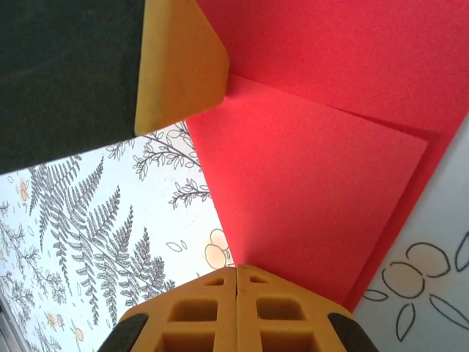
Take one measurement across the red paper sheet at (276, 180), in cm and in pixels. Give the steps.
Real span ≈ 6.4 cm
Endpoints: (197, 150), (385, 223)
Apparent span = √((385 − 197)² + (223 − 150)²) = 202 px
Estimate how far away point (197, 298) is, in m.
0.072
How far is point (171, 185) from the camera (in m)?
0.117
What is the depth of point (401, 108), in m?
0.067
